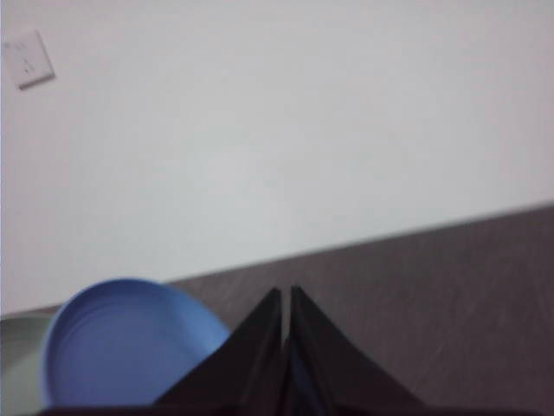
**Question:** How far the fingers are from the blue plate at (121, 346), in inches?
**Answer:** 10.8 inches

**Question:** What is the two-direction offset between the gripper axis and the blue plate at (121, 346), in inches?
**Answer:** 5.6 inches to the left, 6.4 inches down

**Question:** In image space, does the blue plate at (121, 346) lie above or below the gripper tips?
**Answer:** below

